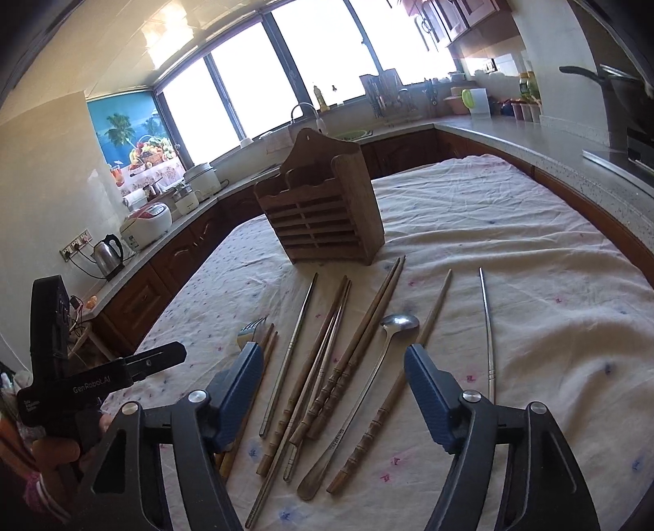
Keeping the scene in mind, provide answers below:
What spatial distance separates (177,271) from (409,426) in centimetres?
132.0

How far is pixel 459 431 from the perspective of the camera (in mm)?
61

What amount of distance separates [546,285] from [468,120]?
1095 mm

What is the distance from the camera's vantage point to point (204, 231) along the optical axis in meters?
1.361

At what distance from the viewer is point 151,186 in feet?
4.940

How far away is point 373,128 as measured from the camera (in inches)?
58.95

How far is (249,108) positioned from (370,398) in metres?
2.337

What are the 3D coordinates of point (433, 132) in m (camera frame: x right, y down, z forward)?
(0.523, -0.768, 1.072)

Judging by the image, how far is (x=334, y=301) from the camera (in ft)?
0.903

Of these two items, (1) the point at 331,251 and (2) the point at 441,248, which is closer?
(2) the point at 441,248

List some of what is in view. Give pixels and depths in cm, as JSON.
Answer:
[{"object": "wooden chopsticks", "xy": [348, 360], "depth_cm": 20.5}, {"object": "wooden holder", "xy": [323, 213], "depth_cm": 29.6}, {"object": "spoon", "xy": [399, 323], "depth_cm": 20.9}, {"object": "thin steel chopstick", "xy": [488, 327], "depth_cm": 17.4}]

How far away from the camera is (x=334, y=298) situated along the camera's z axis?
0.283m

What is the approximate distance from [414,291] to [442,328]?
5.7 cm

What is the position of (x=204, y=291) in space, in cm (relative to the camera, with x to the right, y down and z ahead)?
(-24.2, 2.1, 43.3)

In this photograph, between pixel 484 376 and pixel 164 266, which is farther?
pixel 164 266

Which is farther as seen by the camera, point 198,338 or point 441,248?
point 198,338

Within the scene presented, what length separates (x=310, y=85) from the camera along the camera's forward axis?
1.550 meters

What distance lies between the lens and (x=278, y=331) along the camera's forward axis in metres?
0.270
